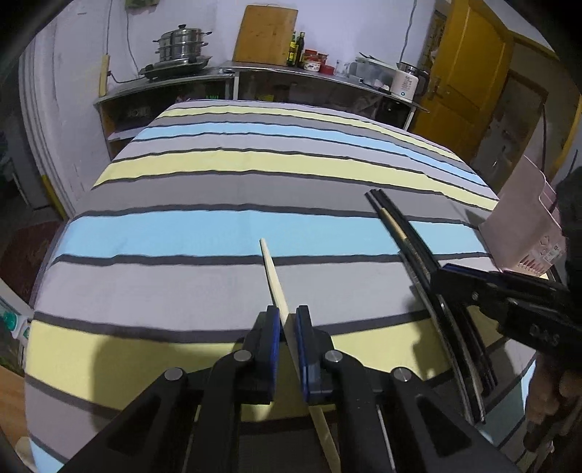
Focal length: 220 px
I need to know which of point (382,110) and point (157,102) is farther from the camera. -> point (382,110)
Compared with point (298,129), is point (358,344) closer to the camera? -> Yes
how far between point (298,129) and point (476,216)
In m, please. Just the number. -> 0.311
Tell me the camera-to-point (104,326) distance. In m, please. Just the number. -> 0.096
